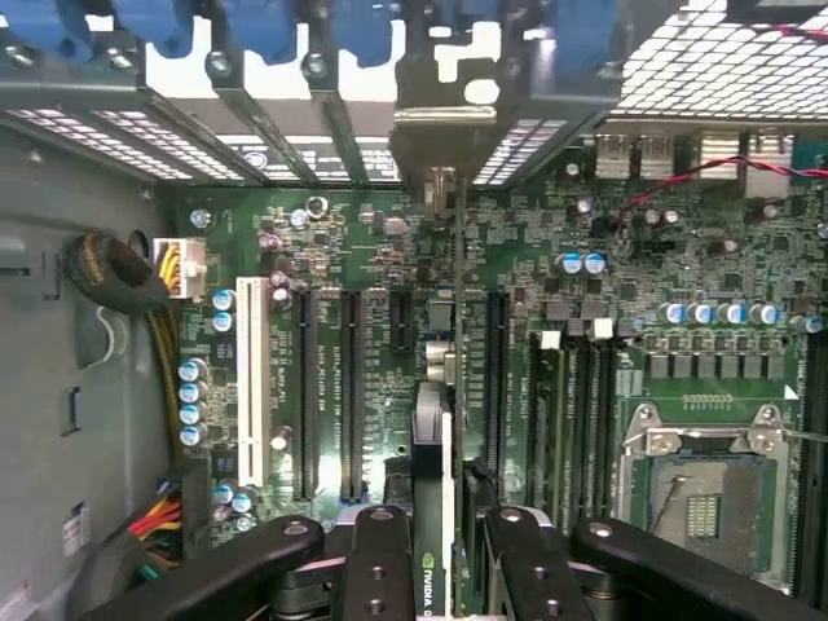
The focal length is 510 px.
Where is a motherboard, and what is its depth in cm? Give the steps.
Position in the image: (630, 348)
Edge pixels: (181, 352), (803, 386)
Span in the image = sqrt((803 - 181)^2 + (386 - 352)^2) = 623 px
True span ≈ 27.4 cm
Distance = focal length * true span / span in the image = 510 * 27.4 / 623 = 22.4 cm
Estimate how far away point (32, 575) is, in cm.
14.4
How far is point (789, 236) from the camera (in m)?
0.221
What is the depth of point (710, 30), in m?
0.118
